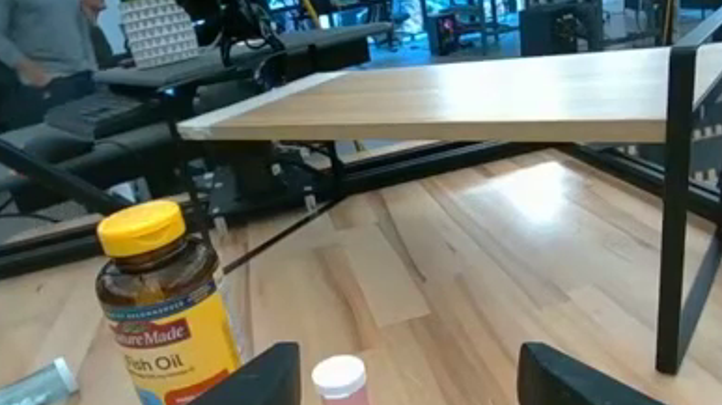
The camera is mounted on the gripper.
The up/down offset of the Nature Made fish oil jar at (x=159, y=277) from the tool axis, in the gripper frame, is 6.5 centimeters down.
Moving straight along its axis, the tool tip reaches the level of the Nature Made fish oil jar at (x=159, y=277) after 19.9 centimeters.
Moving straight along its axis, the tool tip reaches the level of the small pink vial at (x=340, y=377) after 15.8 centimeters.
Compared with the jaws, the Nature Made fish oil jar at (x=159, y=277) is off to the left.
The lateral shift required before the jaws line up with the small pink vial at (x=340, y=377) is 2.0 centimeters left.
